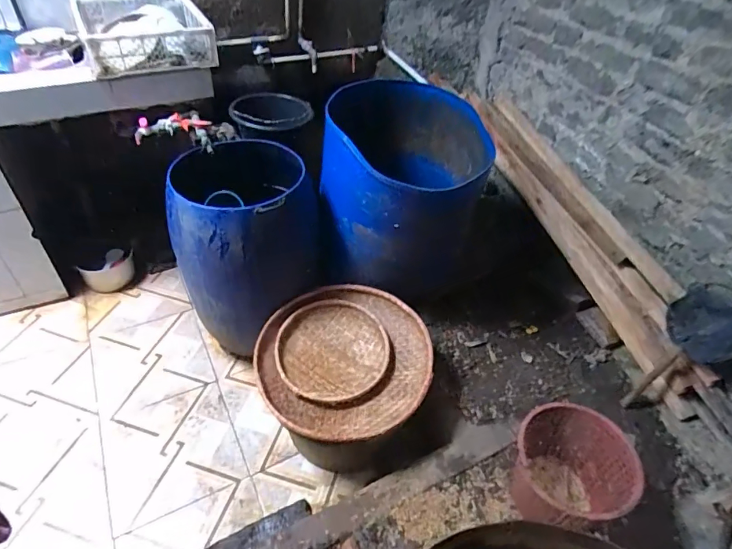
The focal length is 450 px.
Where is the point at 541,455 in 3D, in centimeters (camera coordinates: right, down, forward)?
(53.0, 54.7, 137.9)

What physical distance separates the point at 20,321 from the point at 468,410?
1788 mm

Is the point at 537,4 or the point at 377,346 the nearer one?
the point at 377,346

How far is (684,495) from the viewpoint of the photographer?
1386 mm

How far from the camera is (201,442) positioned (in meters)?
1.547

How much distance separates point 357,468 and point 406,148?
3.979 ft

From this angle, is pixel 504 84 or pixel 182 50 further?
pixel 504 84

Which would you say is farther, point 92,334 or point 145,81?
point 92,334

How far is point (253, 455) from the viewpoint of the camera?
1.528 meters

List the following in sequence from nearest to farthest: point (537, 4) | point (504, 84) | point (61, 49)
point (61, 49) < point (537, 4) < point (504, 84)

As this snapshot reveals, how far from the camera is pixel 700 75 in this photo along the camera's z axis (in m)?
1.260

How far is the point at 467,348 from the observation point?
169.1 centimetres

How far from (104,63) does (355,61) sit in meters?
1.356

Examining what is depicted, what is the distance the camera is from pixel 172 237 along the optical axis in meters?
1.344

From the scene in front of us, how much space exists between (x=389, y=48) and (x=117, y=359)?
1.959m

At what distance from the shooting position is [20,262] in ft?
5.504

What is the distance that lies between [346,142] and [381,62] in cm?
130.7

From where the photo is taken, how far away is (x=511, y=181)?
195.2 cm

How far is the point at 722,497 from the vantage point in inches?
52.32

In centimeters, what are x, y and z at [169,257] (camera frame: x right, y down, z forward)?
(-91.4, -7.9, 208.0)

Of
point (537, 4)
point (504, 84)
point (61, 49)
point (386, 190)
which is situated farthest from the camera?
point (504, 84)

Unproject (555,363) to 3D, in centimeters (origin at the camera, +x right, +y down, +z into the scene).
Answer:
(68.7, 32.4, 165.5)

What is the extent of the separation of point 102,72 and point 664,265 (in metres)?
1.959
